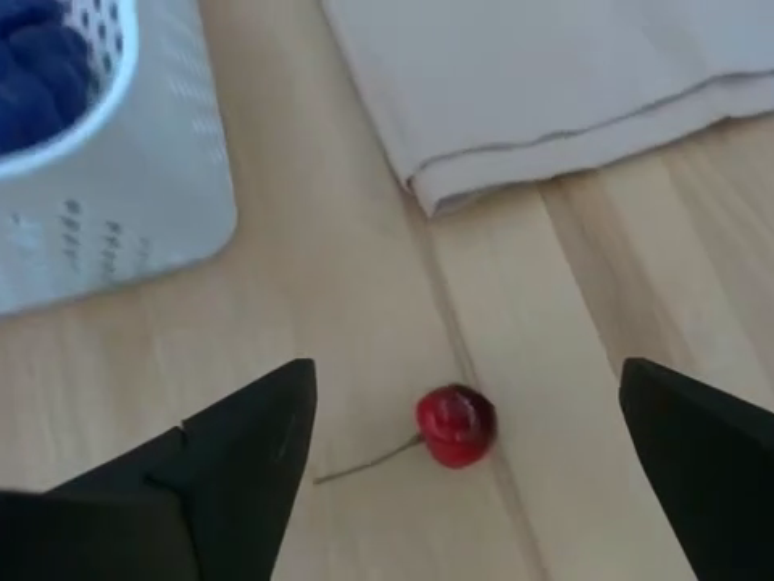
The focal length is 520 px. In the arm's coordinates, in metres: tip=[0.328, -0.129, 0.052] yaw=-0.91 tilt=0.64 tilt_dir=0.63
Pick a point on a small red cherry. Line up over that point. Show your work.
Small red cherry: at (457, 423)
Where the gripper would land: (459, 404)
Gap right in the image ≈ -0.001 m
Gap up in the image ≈ -0.006 m
Image right, in the arm's axes = (cos(yaw), sin(yaw)) = (cos(-0.91), sin(-0.91)) = (0.614, -0.790)
Image up, in the arm's axes = (-sin(yaw), cos(yaw)) = (0.790, 0.614)
Move = gap right × image right + gap up × image up = -0.001 × (0.614, -0.790) + (-0.006) × (0.790, 0.614) = (-0.005, -0.003) m
Goal = tip + move = (0.328, -0.129) + (-0.005, -0.003) = (0.323, -0.132) m
Length of the move = √((-0.005)² + (-0.003)²) = 0.006 m
Lined up before moving (within 0.02 m)? 0.006 < 0.02, so yes
